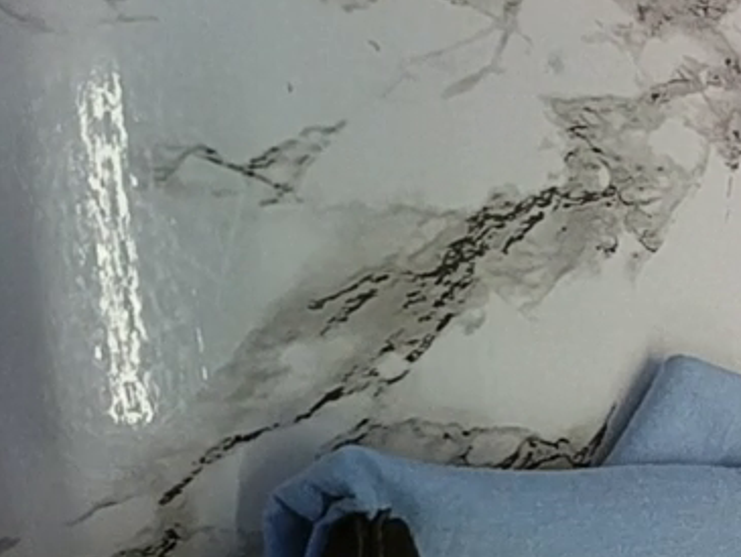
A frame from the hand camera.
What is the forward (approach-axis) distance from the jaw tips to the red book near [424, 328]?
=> no red book in view
